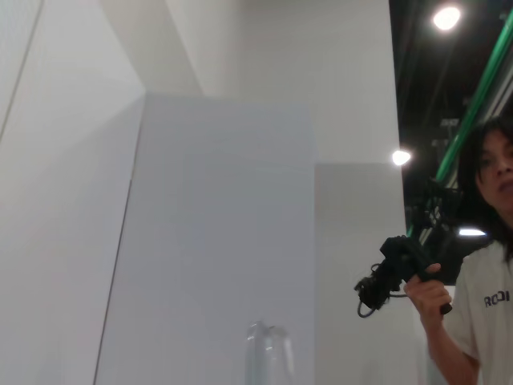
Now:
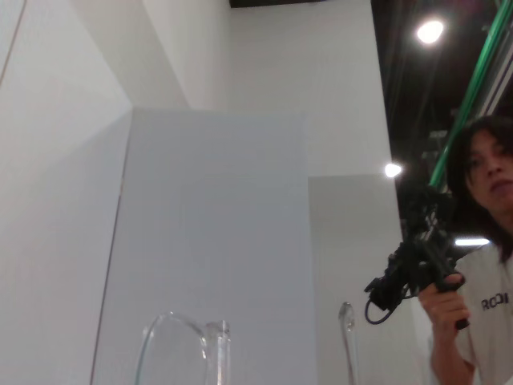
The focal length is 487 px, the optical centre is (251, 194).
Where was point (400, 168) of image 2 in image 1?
[408, 156]
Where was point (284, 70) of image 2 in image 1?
[297, 55]
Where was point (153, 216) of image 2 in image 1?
[162, 200]
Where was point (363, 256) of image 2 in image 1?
[366, 243]
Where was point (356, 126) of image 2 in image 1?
[366, 114]
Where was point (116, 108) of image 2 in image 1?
[130, 94]
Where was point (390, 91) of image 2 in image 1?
[403, 77]
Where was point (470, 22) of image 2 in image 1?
[487, 10]
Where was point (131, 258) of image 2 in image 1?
[140, 241]
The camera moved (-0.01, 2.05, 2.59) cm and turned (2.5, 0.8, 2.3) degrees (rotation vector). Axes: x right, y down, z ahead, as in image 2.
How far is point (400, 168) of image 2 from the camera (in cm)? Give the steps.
Same point in image 1: (408, 156)
Lens distortion: small
Without the rotation = (408, 156) rotated by (-2.5, -0.8, -2.3) degrees = (399, 171)
Shift in y = 171 - 168 = 3 px, too small to triangulate
Depth: about 527.5 cm
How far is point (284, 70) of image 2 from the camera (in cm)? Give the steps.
Same point in image 1: (297, 55)
Lens distortion: small
Without the rotation = (297, 55) rotated by (-2.5, -0.8, -2.3) degrees = (285, 76)
Shift in y = 76 - 70 = 6 px, too small to triangulate
Depth: about 246.9 cm
